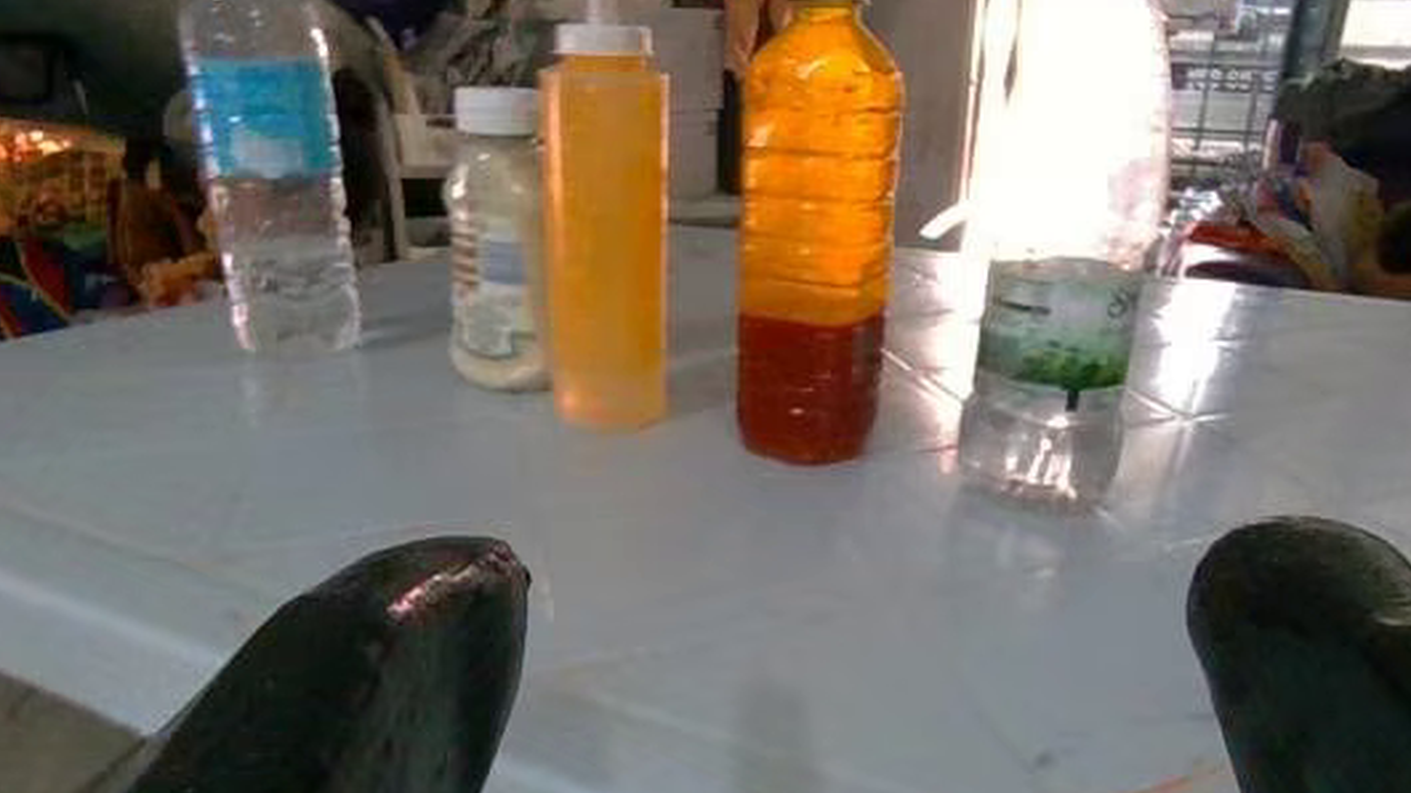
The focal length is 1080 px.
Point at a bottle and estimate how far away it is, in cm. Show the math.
Position in the image: (823, 91)
Edges: (744, 201), (893, 205)
Apparent size = sqrt((893 - 744)**2 + (205 - 201)**2) = 149 px
Physical size ~ 5.9 cm
Distance = focal length * physical size / apparent size = 1080 * 5.9 / 149 = 42.8 cm
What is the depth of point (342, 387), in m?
0.495
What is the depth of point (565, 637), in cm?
29.9
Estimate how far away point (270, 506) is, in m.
0.370
